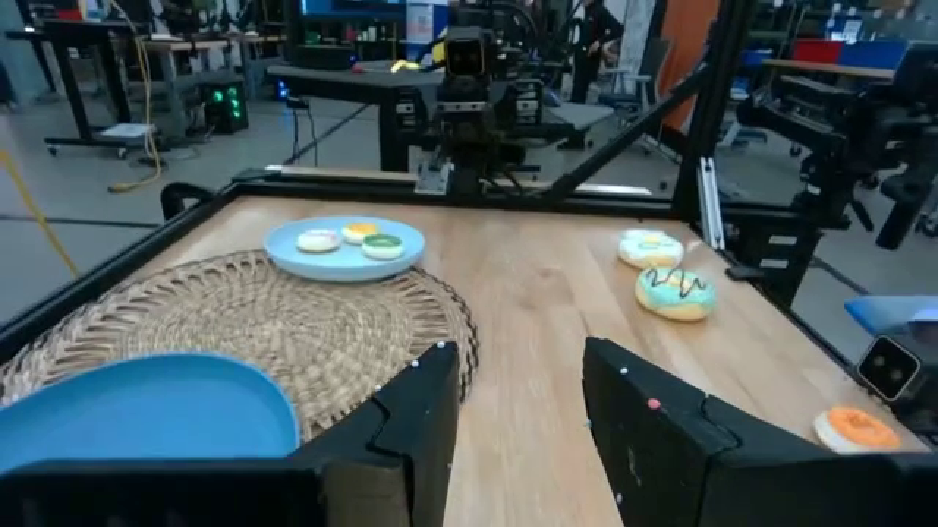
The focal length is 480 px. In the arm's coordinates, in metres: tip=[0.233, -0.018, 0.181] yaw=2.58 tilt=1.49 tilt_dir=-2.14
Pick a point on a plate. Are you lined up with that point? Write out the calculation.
Plate: at (340, 265)
Going straight down, the gripper lands: below the image
Offset right in the image: about -0.138 m
Offset up in the image: about 0.361 m
Image right, in the arm's axes = (cos(yaw), sin(yaw)) = (cos(2.58), sin(2.58)) = (-0.846, 0.533)
Image up, in the arm's axes = (-sin(yaw), cos(yaw)) = (-0.533, -0.846)
Move = offset right * image right + offset up * image up = -0.138 * (-0.846, 0.533) + 0.361 * (-0.533, -0.846) = (-0.076, -0.379) m
Target = tip + move = (0.233, -0.018) + (-0.076, -0.379) = (0.157, -0.397) m
Length of the move = sqrt((-0.076)^2 + (-0.379)^2) = 0.387 m
Lined up (within 0.02 m)? 0.387 >= 0.02, so no
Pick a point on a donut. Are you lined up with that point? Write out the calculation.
Donut: at (676, 294)
Going straight down, the gripper lands: below the image
Offset right in the image: about 0.212 m
Offset up in the image: about 0.341 m
Image right, in the arm's axes = (cos(yaw), sin(yaw)) = (cos(2.58), sin(2.58)) = (-0.846, 0.533)
Image up, in the arm's axes = (-sin(yaw), cos(yaw)) = (-0.533, -0.846)
Move = offset right * image right + offset up * image up = 0.212 * (-0.846, 0.533) + 0.341 * (-0.533, -0.846) = (-0.361, -0.175) m
Target = tip + move = (0.233, -0.018) + (-0.361, -0.175) = (-0.128, -0.193) m
Length of the move = sqrt((-0.361)^2 + (-0.175)^2) = 0.401 m
Lined up (within 0.02 m)? 0.401 >= 0.02, so no
